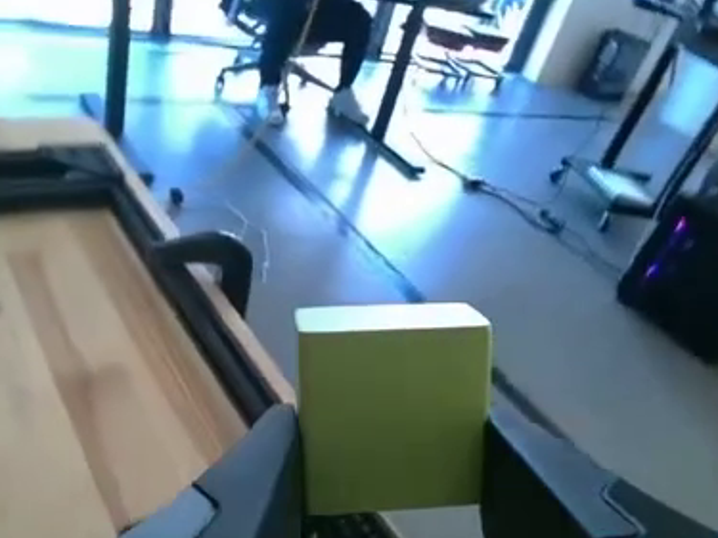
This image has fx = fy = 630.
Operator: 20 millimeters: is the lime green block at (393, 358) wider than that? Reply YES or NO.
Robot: YES
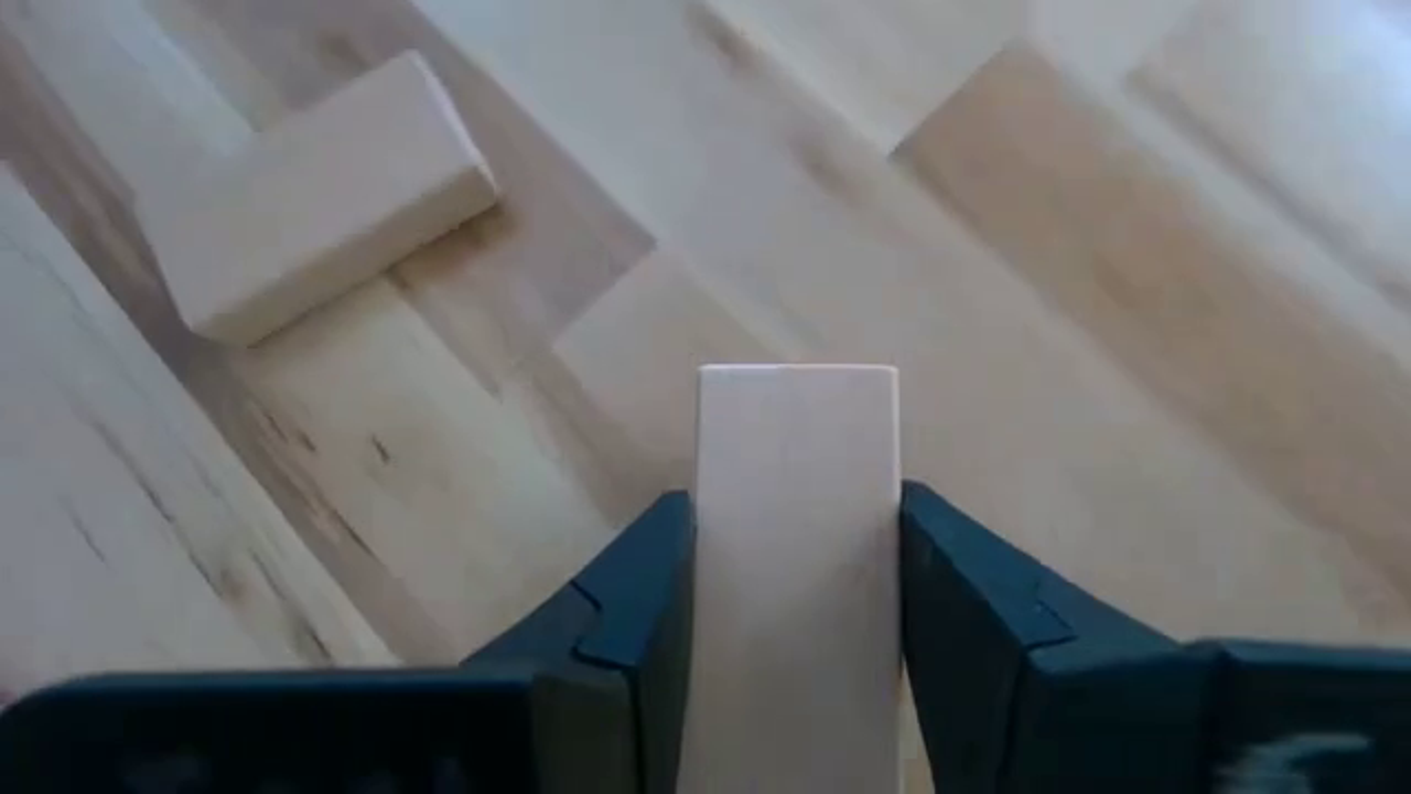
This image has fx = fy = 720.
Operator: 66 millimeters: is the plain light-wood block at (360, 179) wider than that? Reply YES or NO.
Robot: NO
